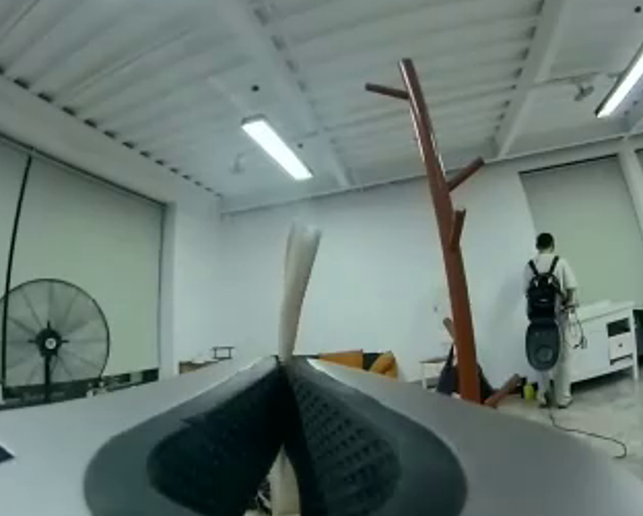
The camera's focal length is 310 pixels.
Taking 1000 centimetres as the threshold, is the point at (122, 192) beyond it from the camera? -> no
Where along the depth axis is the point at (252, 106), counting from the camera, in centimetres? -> 327.5 centimetres
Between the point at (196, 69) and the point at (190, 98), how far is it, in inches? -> 18.7 inches
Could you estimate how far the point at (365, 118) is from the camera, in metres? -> 3.771 metres
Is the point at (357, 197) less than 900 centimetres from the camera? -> yes
